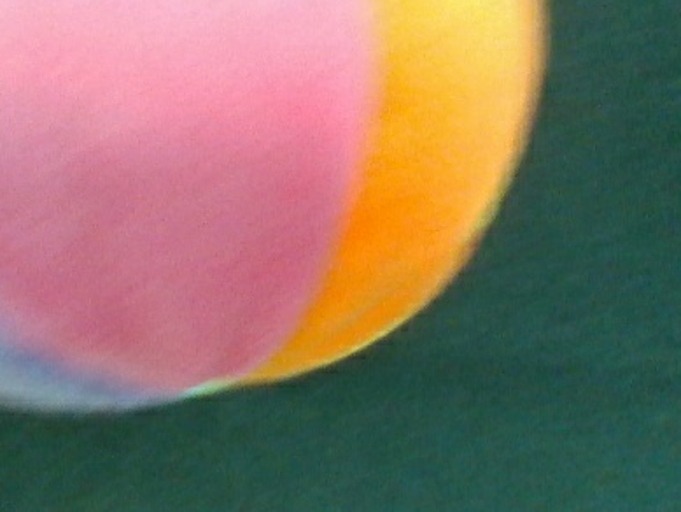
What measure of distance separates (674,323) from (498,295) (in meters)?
0.035

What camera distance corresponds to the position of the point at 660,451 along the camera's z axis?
221mm

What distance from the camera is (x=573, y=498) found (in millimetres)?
220

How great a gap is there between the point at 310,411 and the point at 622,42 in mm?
96

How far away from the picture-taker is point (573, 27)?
21.3cm

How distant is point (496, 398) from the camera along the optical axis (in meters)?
0.218

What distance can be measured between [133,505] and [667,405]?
108mm

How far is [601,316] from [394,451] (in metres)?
0.049

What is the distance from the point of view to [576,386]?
219 millimetres

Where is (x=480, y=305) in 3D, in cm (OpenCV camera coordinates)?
(2.8, 1.0, 21.6)

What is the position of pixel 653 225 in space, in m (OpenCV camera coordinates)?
(0.062, -0.006, 0.217)

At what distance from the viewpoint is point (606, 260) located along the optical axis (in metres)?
0.217

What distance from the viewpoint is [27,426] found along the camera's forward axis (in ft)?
0.700

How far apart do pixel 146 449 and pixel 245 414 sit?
0.070 feet

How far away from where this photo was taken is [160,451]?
0.215 m

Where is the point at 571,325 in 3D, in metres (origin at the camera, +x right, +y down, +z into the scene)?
(0.046, 0.014, 0.218)

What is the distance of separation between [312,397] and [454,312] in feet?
0.109

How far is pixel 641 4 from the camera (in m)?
0.214
